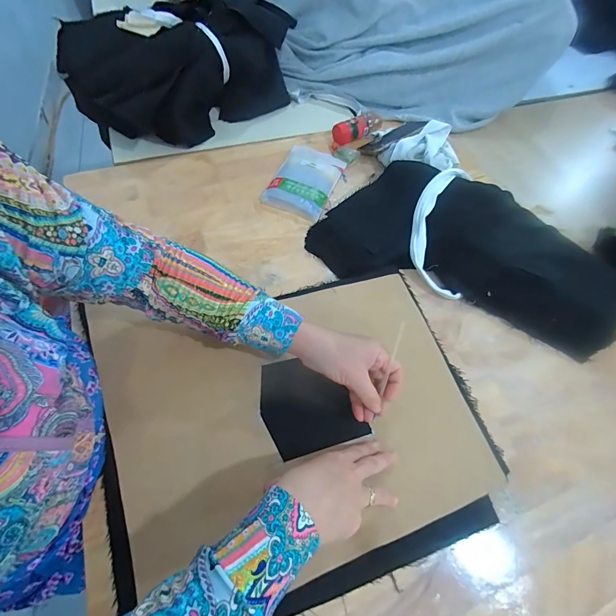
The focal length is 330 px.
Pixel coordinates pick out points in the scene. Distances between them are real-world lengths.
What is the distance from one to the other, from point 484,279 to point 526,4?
637 millimetres

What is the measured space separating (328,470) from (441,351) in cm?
24.4

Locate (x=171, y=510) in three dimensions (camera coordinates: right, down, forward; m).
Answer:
(-0.140, 0.208, 0.336)

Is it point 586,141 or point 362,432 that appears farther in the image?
point 586,141

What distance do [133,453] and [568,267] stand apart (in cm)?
64.9

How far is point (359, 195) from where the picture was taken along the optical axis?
58.2 cm

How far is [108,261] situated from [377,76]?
72.9 centimetres

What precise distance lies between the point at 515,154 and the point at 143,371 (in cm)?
84.6

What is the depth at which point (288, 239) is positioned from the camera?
0.561m

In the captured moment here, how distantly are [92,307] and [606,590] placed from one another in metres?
0.690

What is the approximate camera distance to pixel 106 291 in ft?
1.032

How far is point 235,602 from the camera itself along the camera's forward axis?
0.211m

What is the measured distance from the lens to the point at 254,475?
0.360m

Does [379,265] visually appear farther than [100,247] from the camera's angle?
Yes

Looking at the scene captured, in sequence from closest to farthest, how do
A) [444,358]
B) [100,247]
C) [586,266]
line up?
1. [100,247]
2. [444,358]
3. [586,266]

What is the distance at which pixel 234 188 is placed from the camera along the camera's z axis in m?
0.613

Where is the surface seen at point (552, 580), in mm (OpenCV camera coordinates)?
(269, 299, 360)

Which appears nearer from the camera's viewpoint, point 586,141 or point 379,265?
point 379,265

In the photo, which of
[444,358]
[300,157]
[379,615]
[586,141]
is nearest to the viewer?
[379,615]

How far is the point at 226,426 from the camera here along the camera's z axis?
382mm

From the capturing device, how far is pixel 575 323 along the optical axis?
47.4 cm

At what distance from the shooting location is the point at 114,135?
661 mm

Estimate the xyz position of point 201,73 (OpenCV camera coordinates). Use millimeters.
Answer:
(-204, -448, 625)
